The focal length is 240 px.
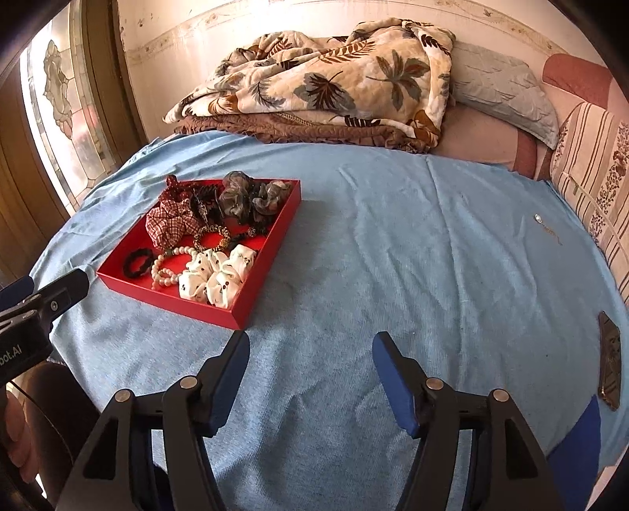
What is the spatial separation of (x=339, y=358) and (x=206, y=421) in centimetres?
15.2

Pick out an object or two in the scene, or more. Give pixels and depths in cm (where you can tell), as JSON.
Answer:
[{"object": "phone", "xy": [609, 366]}, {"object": "white spotted scrunchie", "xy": [214, 273], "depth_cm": 22.3}, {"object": "plaid scrunchie", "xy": [173, 226], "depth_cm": 29.4}, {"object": "red tray", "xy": [220, 313], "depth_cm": 20.1}, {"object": "grey pillow", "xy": [507, 94]}, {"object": "small pin", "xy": [540, 220]}]

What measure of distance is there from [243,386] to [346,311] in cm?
11.9

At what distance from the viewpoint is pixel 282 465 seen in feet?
0.453

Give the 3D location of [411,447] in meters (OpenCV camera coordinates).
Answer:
(0.079, 0.138, 0.139)

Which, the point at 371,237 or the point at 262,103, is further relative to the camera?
the point at 262,103

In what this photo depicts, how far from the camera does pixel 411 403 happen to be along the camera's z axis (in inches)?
2.65

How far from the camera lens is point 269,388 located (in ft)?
0.594

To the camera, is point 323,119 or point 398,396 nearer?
point 398,396

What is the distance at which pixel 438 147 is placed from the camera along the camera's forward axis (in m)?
0.503

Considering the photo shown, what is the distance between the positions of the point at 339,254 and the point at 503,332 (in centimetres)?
21.5

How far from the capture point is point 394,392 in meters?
0.083

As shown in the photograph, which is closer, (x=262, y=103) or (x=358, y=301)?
(x=358, y=301)

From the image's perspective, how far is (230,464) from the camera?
0.136 m

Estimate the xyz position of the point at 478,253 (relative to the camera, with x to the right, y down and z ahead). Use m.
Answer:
(0.231, -0.024, 0.274)

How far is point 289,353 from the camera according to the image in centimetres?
20.3

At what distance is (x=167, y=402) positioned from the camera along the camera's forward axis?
0.202 feet

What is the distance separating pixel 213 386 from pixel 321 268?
0.210m
